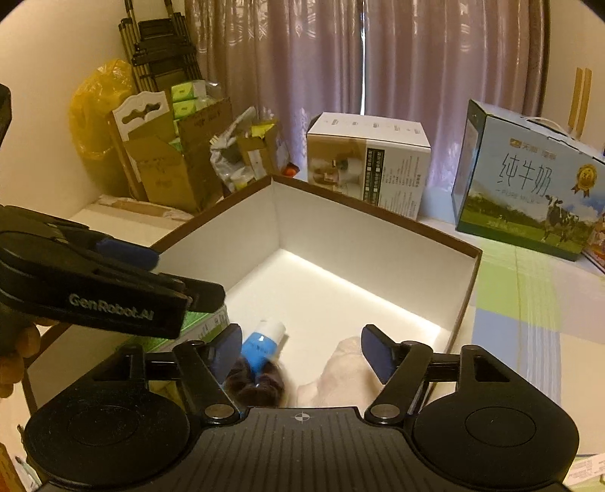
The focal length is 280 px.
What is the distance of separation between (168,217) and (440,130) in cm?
122.2

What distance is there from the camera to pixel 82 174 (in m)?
1.026

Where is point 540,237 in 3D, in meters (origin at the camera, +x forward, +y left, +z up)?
(0.338, -0.388, 0.039)

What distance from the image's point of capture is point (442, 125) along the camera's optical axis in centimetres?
107.0

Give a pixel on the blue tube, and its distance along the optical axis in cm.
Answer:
[261,346], 24.8 cm

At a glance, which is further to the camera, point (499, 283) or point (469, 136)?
point (469, 136)

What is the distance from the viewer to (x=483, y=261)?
35.0 cm

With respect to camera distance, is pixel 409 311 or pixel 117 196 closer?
pixel 409 311

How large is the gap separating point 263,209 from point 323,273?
0.106 m

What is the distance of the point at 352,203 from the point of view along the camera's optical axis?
0.875 feet

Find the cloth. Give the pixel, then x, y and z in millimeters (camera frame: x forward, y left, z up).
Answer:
[340, 375], at (197, -29, -84)

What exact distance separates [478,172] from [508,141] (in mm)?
66

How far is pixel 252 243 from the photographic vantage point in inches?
13.09

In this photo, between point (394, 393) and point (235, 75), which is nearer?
point (394, 393)

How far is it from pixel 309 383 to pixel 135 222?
1.012 meters

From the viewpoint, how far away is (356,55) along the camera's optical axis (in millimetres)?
974

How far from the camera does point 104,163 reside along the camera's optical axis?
104.3 cm

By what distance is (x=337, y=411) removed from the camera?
58 millimetres

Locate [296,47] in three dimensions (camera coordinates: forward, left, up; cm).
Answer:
(107.0, 2.7, 102.3)
